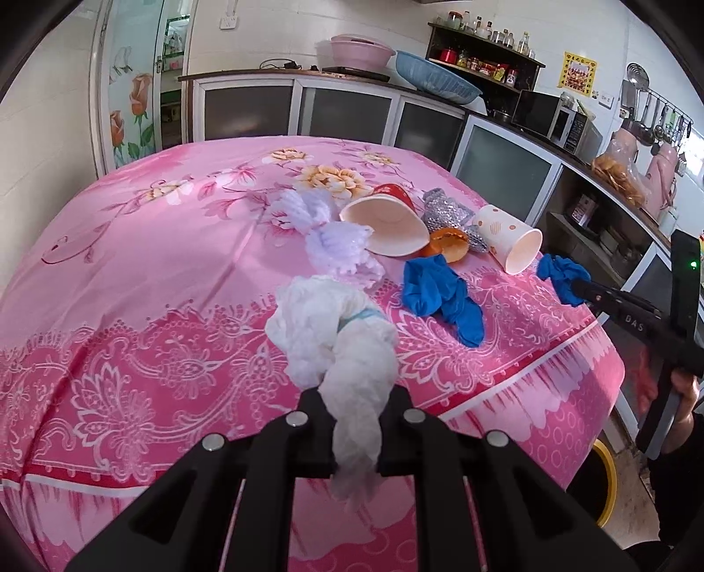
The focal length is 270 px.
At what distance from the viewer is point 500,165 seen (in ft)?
3.56

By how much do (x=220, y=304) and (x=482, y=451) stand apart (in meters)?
0.19

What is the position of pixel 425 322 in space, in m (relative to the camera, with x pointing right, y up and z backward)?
(0.060, -0.019, -0.213)

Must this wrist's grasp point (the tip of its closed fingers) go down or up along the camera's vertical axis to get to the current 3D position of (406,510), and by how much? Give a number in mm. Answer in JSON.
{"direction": "down", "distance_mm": 79}

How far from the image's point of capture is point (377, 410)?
0.249 feet

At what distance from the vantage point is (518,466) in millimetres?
51

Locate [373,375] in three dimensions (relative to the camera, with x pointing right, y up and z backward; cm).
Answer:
(0.7, -2.4, -8.1)

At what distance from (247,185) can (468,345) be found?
340 millimetres

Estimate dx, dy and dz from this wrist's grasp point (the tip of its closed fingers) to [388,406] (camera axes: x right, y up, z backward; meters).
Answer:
(0.012, 0.000, 0.047)

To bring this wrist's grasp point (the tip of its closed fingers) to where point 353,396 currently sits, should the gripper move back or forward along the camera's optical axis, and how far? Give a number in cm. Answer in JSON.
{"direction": "back", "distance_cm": 5.3}

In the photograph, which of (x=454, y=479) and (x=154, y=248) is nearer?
(x=454, y=479)

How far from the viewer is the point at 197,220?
26.1 centimetres

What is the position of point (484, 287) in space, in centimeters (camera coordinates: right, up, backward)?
(14.8, 1.4, -27.7)

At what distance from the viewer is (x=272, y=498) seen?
0.04 meters

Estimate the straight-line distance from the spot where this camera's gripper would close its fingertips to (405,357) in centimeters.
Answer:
6.9

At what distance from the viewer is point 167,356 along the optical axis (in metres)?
0.15

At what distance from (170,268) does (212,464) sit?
0.21 metres

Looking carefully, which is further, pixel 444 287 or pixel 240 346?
pixel 444 287

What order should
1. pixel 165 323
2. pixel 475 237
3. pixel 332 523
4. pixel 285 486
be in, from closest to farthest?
pixel 285 486 → pixel 332 523 → pixel 165 323 → pixel 475 237

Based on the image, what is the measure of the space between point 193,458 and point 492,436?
84 millimetres

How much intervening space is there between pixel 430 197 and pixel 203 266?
0.847 feet

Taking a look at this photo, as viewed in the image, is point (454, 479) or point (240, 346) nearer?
point (454, 479)

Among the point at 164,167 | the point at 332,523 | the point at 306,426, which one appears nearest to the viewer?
the point at 306,426

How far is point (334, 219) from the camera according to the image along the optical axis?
25.4 centimetres

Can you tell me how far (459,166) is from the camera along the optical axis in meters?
1.34

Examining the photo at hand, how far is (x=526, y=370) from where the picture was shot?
197 mm

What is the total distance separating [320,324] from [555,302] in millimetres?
348
